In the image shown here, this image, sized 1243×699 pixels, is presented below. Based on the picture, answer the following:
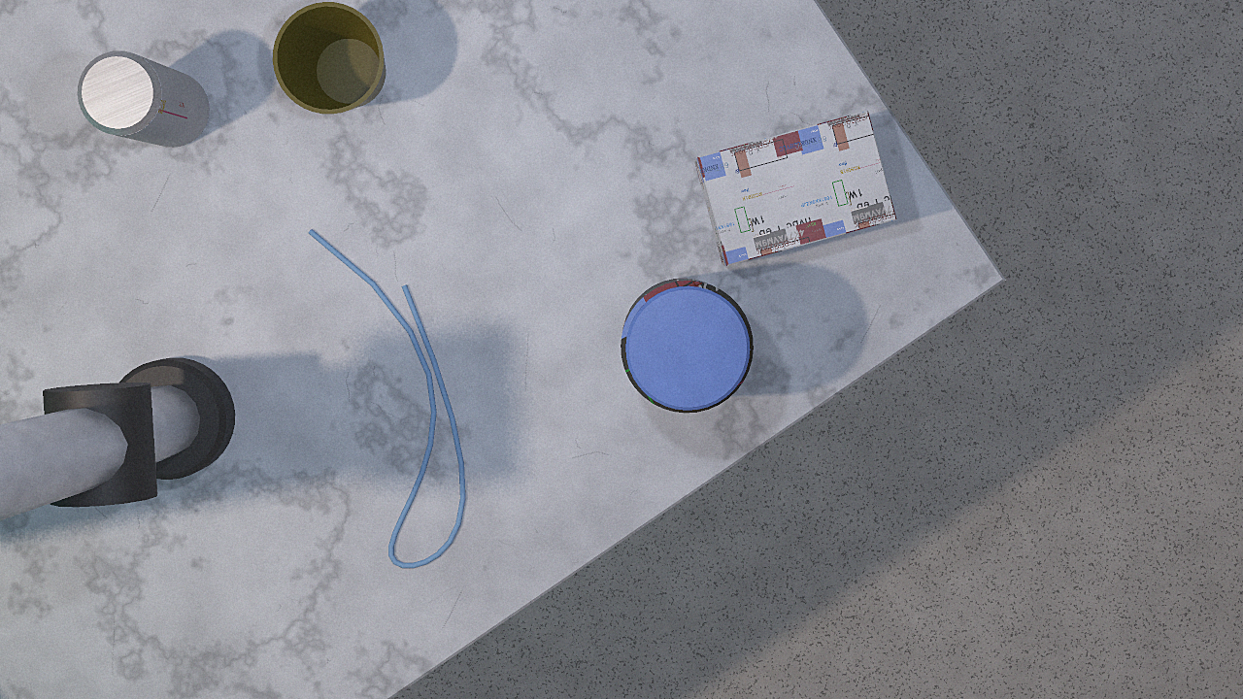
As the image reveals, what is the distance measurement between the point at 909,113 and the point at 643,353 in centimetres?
112.1

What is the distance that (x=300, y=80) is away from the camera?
1.196m

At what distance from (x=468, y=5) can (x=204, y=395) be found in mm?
327

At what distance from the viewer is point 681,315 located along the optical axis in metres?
1.112

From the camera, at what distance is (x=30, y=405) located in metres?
1.255

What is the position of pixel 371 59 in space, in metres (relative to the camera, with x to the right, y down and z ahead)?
(-0.175, -0.202, 1.236)

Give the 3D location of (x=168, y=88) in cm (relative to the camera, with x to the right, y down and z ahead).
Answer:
(-29.0, -16.7, 113.1)

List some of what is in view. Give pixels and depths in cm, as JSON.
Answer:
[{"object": "can", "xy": [142, 100], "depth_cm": 110.9}]

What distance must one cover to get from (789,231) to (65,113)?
514 mm

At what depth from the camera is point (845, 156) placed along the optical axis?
117.3 cm

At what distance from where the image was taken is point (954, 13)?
2.137 meters

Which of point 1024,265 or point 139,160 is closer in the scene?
point 139,160

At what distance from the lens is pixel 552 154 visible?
124.2 centimetres

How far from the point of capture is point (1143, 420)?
2162mm

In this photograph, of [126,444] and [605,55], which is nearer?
[126,444]

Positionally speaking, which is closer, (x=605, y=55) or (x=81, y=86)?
(x=81, y=86)

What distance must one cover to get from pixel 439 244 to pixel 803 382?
0.275m

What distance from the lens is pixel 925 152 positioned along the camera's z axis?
7.041 feet
